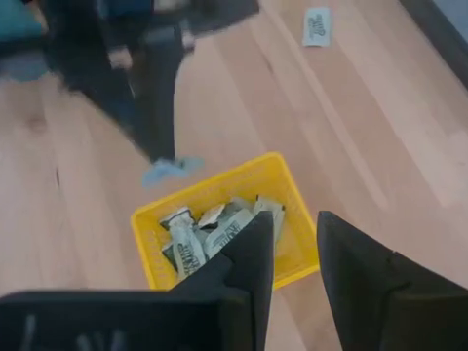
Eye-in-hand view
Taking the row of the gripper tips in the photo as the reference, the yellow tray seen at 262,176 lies above it.
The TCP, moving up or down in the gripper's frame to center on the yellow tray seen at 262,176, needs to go 6.1 cm down.
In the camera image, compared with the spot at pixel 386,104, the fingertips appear lower.
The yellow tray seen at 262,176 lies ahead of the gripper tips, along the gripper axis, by 20.8 cm.
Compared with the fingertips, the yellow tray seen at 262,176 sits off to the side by 0.7 cm to the left.
